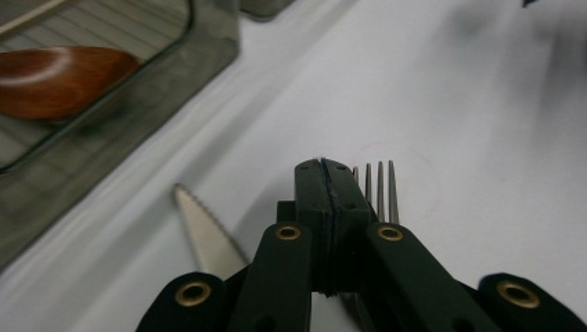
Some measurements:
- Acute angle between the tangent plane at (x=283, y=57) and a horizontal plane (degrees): 0
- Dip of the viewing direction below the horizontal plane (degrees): 60
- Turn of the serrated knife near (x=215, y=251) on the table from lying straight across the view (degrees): 51
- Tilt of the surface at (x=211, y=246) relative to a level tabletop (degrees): 6
